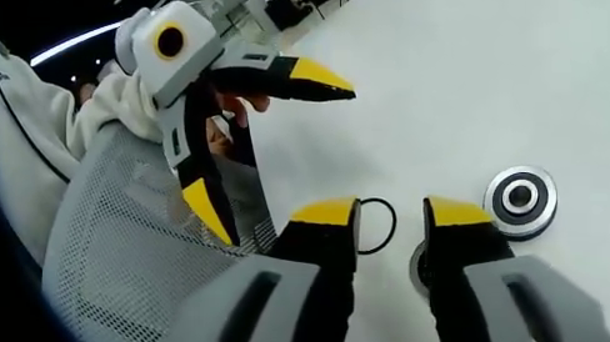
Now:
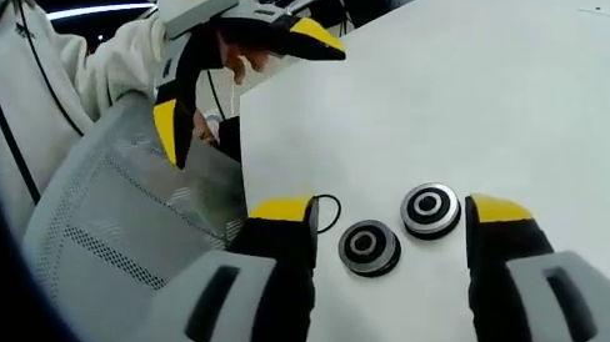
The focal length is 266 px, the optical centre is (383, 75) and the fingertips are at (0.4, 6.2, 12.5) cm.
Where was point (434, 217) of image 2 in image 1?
[531, 215]
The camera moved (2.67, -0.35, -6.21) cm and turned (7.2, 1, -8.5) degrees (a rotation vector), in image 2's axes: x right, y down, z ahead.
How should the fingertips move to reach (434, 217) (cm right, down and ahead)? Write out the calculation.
Match in image 1: (531, 215)
Lens distortion: too large to triangulate
Depth by eye ≈ 16.0 cm
Right of the camera ≈ 3.5 cm
Down from the camera ≈ 9.7 cm
From the fingertips = (right, down, depth) - fingertips = (3.5, 9.7, 16.0) - (0.4, 6.2, 12.5) = (3.1, 3.5, 3.5) cm
Would the fingertips close on that exact spot? no
